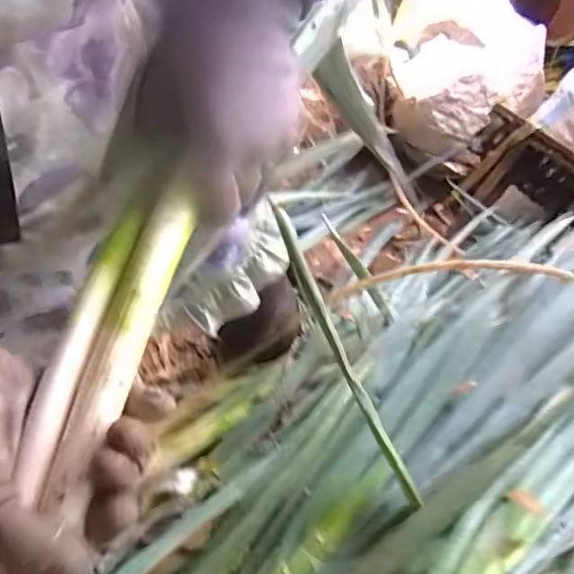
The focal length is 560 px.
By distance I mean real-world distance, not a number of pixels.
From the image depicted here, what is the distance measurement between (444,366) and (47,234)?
468 millimetres

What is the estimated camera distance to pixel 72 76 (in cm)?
28.8

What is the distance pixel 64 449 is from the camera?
11.31 inches

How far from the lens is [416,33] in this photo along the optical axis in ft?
4.449

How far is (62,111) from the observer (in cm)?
29.4

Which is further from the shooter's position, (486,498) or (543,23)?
(543,23)

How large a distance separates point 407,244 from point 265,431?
2.276 feet

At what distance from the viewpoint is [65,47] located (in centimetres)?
27.7

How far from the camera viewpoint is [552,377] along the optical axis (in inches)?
25.75

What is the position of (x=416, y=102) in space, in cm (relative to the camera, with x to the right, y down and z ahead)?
(29.3, -41.6, 129.9)

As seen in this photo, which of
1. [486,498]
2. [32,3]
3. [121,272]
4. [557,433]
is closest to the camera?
[32,3]

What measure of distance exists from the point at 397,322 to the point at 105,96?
52.6 cm

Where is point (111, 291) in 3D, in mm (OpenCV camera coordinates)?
(-100, 3, 315)

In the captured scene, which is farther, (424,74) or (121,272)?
(424,74)

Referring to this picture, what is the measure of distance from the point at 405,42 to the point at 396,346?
3.072 ft

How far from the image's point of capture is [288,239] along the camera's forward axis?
1.657 feet

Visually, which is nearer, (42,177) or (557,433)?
(42,177)

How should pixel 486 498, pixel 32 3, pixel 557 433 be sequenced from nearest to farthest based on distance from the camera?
pixel 32 3 < pixel 486 498 < pixel 557 433

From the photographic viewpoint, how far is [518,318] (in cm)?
72.9

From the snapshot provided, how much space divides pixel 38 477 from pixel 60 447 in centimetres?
1.8

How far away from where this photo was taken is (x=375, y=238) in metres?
1.317

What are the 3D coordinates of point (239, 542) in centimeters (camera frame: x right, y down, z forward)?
(-5.2, 27.8, 59.8)

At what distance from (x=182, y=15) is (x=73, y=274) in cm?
20.2
